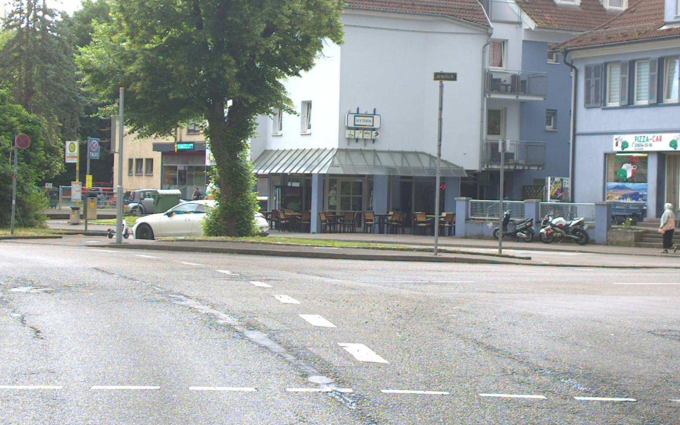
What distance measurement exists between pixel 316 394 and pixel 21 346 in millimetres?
3777

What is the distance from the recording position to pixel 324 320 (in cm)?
1622

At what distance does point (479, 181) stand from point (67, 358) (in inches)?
1964

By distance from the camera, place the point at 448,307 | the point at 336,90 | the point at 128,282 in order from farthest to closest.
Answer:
the point at 336,90 > the point at 128,282 > the point at 448,307

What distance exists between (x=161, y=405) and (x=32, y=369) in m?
2.12

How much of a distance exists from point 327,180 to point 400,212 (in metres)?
4.27

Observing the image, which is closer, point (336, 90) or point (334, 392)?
point (334, 392)

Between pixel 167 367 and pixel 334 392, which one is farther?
pixel 167 367

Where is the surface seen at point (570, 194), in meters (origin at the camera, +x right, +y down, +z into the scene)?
(8.60, -0.65, 53.59)

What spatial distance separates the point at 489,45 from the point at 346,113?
21.8ft

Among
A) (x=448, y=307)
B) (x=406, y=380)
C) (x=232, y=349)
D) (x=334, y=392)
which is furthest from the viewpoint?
(x=448, y=307)

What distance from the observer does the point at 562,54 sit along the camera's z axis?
201 feet

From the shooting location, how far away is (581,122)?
61.7 metres

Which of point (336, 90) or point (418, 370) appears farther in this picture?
point (336, 90)

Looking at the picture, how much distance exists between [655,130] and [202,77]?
65.5 ft

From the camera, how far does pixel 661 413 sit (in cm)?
1012

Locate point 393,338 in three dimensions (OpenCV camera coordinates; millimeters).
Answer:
(537, 1261, 14502)

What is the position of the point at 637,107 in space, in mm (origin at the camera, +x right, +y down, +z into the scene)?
(10794, -3782, 52205)

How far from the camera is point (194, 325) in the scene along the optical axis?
1523 centimetres

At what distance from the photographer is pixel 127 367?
454 inches

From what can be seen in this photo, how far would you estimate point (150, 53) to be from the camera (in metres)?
38.4

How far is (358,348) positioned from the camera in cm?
1347

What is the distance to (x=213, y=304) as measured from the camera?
18.0 m
